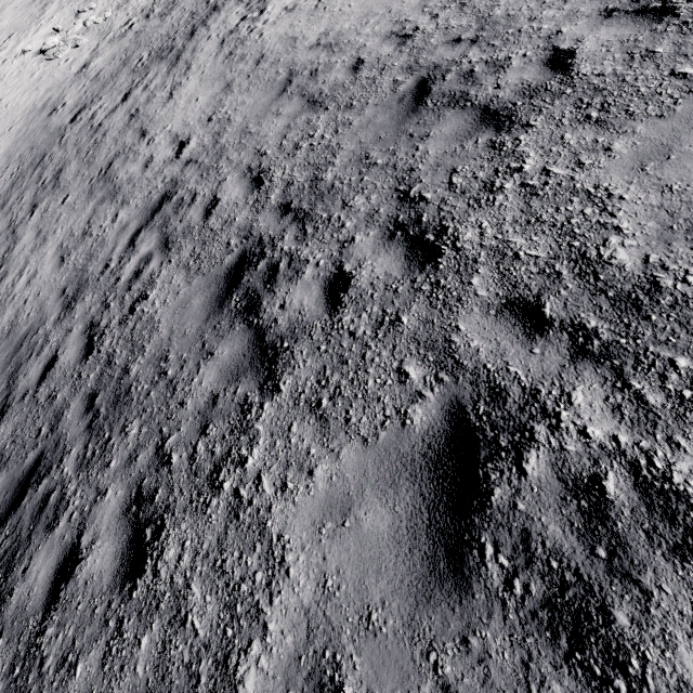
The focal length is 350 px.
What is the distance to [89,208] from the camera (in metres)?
9.17

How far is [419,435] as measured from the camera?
8.81ft

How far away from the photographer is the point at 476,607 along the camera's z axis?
2.02 meters

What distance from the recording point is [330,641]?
2242 millimetres

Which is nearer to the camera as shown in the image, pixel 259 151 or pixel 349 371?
pixel 349 371

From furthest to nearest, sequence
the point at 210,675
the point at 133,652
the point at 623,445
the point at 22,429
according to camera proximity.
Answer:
the point at 22,429 > the point at 133,652 > the point at 210,675 > the point at 623,445

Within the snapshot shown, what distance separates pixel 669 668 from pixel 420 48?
27.5ft

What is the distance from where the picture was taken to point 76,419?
5051 mm

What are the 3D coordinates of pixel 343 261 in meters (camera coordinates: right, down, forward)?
(-0.03, -1.02, 4.18)

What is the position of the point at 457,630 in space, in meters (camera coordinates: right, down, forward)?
(0.64, 1.64, 2.00)

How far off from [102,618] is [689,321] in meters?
5.22

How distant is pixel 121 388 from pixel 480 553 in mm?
4935

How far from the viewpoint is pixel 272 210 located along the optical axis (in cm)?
565

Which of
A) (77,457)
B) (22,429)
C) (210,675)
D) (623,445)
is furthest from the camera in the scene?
(22,429)

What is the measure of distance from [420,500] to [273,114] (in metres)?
8.18

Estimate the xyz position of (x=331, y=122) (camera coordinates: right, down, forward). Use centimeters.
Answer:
(-27, -406, 629)

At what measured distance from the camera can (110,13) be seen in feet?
65.8

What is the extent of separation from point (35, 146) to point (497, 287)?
60.5 feet

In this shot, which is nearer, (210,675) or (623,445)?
(623,445)

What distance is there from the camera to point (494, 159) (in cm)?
394

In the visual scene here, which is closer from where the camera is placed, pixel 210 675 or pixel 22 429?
pixel 210 675

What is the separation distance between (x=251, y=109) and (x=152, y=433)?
25.2 feet

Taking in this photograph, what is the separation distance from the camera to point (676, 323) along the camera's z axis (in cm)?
234
